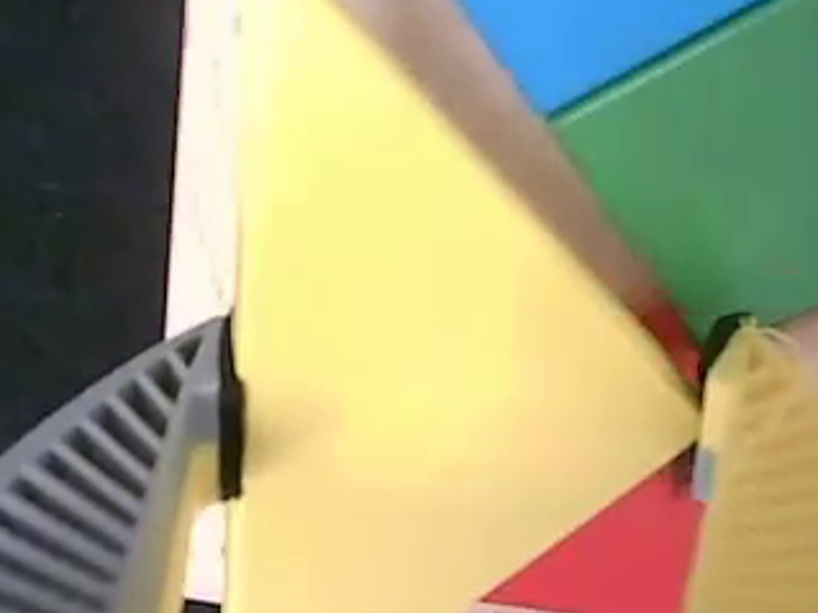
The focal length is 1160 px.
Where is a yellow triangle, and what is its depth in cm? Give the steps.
Pixel: (455, 396)
Edges: (238, 351), (671, 365)
Apparent span = sqrt((671 - 238)^2 + (365 - 351)^2) = 433 px
Physical span: about 4.3 cm
Distance = focal length * physical span / apparent span = 1160 * 4.3 / 433 = 11.5 cm
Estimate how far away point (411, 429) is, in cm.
11.7
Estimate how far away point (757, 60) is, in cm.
11.2
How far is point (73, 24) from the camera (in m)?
0.122
